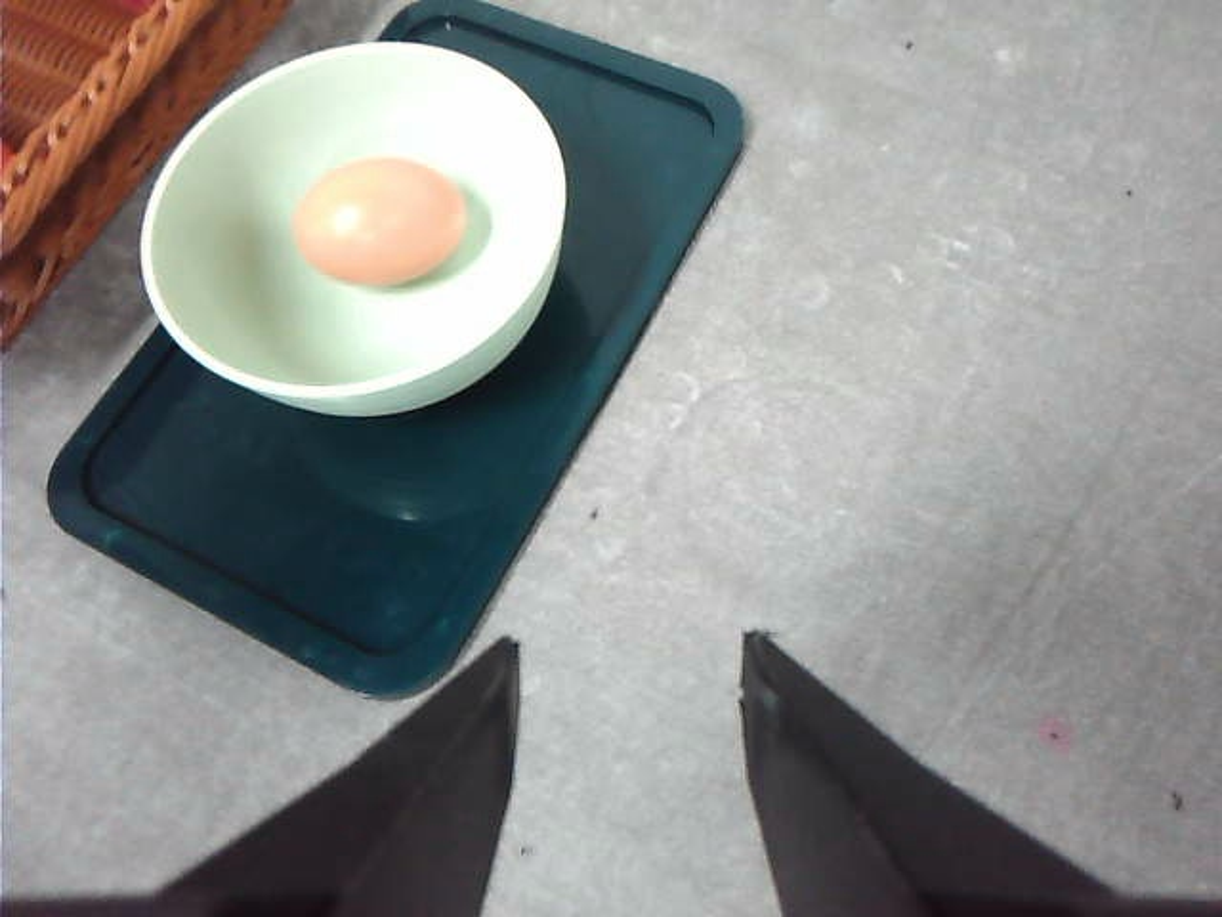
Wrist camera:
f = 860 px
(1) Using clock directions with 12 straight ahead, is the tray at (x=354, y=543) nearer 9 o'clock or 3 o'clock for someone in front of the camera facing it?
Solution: 3 o'clock
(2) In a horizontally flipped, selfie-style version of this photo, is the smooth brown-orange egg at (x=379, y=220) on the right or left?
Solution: right
